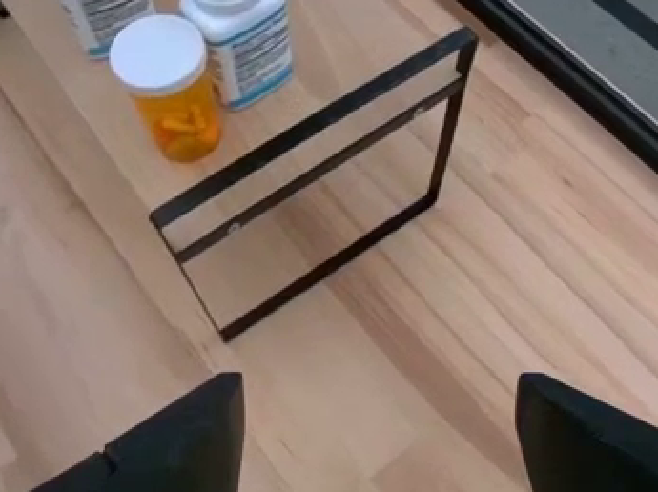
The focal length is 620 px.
Set the gripper width for the white cap at pixel [157, 54]: how wide is it?
4.5 centimeters

Where along the depth axis is the white cap at pixel [157, 54], counting from the camera?
29.4 centimeters

Camera distance of the white-capped bottle at pixel [233, 0]?
29.3 centimeters

